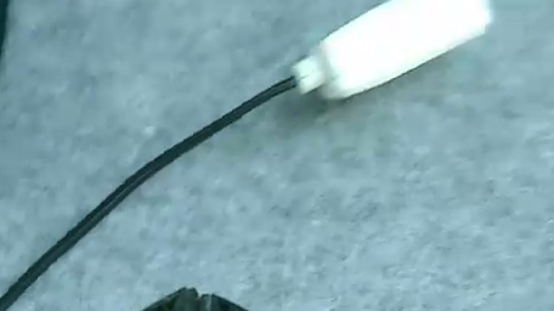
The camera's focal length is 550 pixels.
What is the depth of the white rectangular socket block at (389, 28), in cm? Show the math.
Physical span ≈ 2.1 cm
Endpoints: (379, 6), (410, 69)
Apparent span = √((410 - 379)² + (69 - 6)²) = 70 px
Depth = focal length · physical span / apparent span = 550 · 2.1 / 70 = 16.5 cm
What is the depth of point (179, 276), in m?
0.200
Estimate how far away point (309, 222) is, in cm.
20.1
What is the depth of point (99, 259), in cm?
19.7
